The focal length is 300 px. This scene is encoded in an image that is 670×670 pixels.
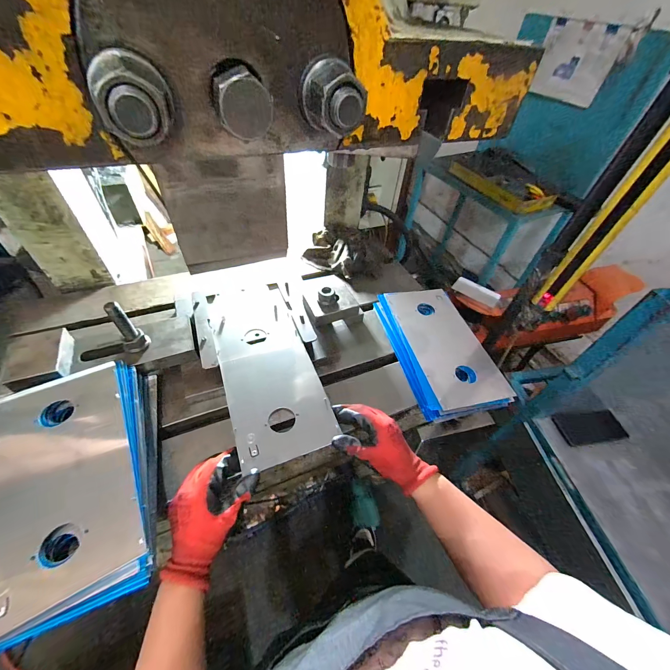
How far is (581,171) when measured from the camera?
3.945 ft

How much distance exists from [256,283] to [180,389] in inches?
10.39

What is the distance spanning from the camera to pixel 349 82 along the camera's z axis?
0.169m

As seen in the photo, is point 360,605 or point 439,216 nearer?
point 360,605

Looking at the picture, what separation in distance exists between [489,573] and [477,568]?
0.013 metres

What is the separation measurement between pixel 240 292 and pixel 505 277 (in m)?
1.649

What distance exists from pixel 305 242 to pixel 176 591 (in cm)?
73.4

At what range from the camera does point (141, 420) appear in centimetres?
43.8

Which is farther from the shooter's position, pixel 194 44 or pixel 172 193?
pixel 172 193

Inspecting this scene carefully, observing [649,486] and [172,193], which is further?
[649,486]

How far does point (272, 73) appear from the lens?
0.177 metres

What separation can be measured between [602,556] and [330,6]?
3.045 feet

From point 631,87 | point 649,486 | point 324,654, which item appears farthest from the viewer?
point 631,87

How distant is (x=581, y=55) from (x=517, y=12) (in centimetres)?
39.7

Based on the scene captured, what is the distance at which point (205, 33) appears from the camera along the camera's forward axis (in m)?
0.154

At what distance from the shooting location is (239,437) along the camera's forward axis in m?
0.419

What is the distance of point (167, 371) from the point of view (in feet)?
1.701

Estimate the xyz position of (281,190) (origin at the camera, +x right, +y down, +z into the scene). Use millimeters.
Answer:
(-74, -201, 418)

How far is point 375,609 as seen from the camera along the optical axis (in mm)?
292

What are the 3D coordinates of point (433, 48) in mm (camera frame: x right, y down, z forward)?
(66, -191, 200)

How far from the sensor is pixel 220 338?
535 millimetres

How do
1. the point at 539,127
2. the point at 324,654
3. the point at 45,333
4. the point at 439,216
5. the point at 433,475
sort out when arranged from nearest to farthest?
the point at 324,654
the point at 433,475
the point at 45,333
the point at 539,127
the point at 439,216

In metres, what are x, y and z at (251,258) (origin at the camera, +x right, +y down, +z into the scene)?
(-0.135, -0.125, 0.487)
